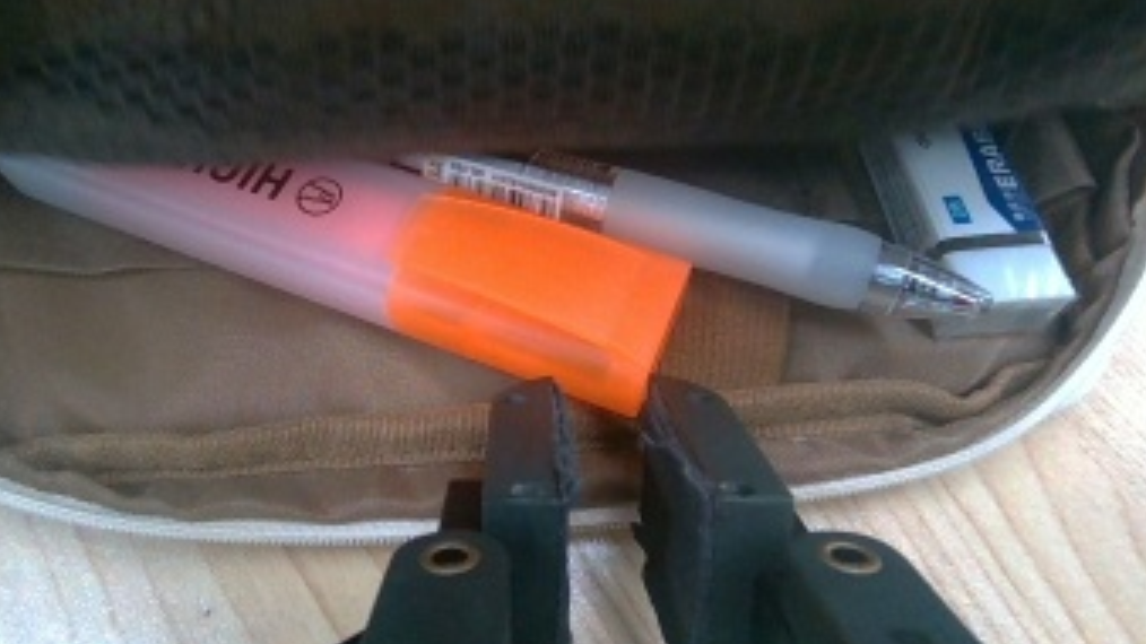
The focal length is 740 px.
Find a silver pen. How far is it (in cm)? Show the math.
Pixel: (805, 255)
Edge pixels: (406, 156), (988, 304)
Span in the image = √((988 - 406)² + (304 - 156)²) = 601 px
Real span ≈ 8.1 cm
Depth = focal length × real span / span in the image = 740 × 8.1 / 601 = 10.0 cm
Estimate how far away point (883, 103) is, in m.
0.106
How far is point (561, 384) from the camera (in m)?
0.098
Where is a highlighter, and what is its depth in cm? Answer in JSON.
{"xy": [500, 286], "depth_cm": 9.7}
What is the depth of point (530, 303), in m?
0.096
